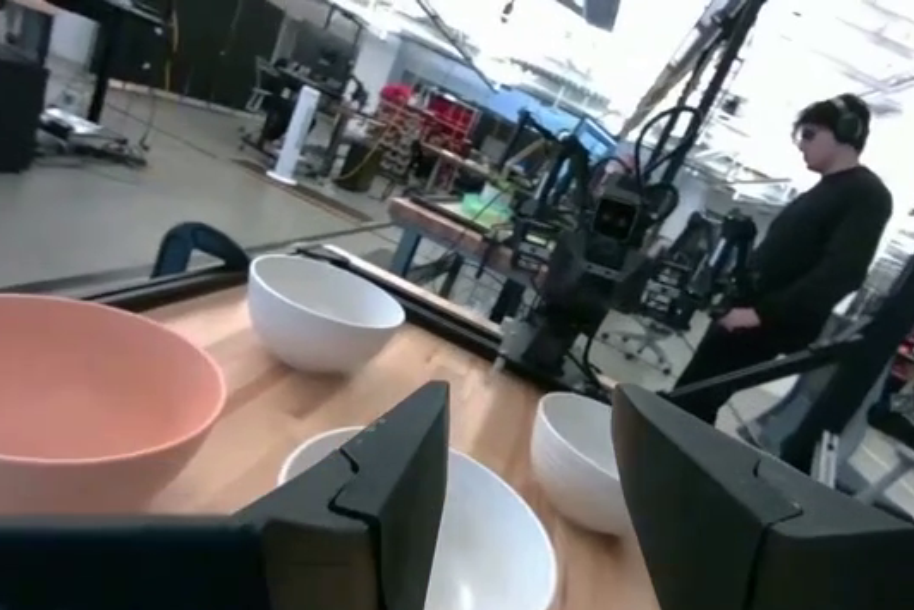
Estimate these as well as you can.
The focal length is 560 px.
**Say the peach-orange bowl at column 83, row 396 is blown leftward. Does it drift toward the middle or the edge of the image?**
The edge

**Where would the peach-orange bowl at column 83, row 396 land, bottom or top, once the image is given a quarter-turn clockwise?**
Top

